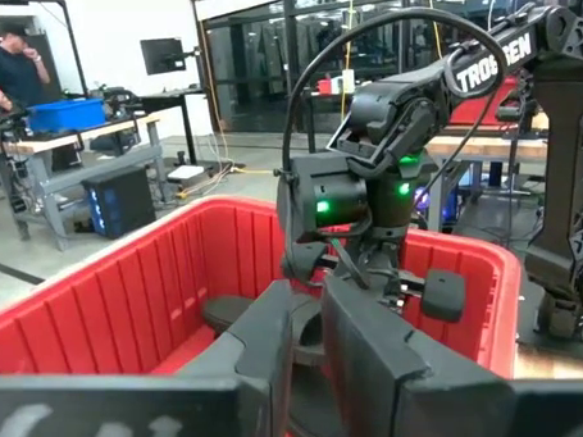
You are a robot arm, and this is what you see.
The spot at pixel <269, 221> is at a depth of 2 ft.
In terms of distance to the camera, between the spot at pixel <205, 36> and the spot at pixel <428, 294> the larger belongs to the spot at pixel <205, 36>.
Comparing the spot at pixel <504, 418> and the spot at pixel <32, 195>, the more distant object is the spot at pixel <32, 195>.
